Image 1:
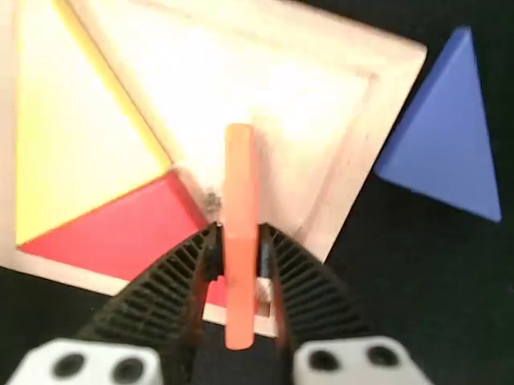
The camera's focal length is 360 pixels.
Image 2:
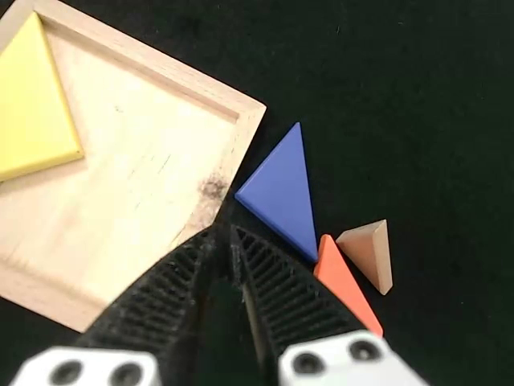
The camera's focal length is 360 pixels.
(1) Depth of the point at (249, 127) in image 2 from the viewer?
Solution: About 17.3 centimeters.
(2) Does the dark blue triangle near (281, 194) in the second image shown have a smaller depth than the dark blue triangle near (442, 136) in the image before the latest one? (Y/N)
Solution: N.
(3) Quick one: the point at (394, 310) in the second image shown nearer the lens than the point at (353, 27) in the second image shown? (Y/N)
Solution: Y.
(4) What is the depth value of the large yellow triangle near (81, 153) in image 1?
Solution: About 12.8 centimeters.
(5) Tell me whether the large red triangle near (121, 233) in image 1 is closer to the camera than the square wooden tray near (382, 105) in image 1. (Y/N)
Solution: N.
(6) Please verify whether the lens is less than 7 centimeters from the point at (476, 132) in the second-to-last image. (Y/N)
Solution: N.
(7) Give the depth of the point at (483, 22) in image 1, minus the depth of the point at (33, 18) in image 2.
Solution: -6.0 centimeters.
